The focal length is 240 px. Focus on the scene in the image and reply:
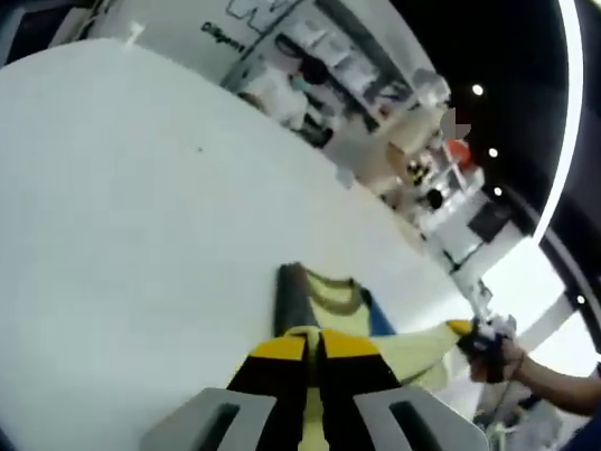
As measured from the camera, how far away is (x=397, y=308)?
45.6 centimetres

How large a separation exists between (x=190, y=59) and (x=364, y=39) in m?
1.774

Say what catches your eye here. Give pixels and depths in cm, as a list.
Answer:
- white table (116, 215): 17.1 cm
- garment (344, 315): 30.4 cm

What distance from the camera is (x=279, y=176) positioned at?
516 millimetres

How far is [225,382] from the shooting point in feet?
0.470

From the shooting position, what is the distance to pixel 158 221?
0.206 metres

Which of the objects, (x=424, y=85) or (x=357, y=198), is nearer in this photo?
(x=357, y=198)

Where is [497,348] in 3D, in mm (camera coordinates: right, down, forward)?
(334, 212, 260)

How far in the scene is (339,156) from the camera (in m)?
2.591

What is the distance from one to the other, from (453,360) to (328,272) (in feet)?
1.601

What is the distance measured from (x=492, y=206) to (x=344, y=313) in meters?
2.262

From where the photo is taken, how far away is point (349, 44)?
82.34 inches

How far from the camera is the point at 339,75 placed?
1839mm

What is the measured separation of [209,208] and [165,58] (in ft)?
2.528

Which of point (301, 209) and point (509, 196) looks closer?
point (301, 209)

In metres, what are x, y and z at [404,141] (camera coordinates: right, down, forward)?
(0.625, -0.512, 1.285)

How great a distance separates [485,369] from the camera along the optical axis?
10.51 inches

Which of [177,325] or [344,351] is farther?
[177,325]
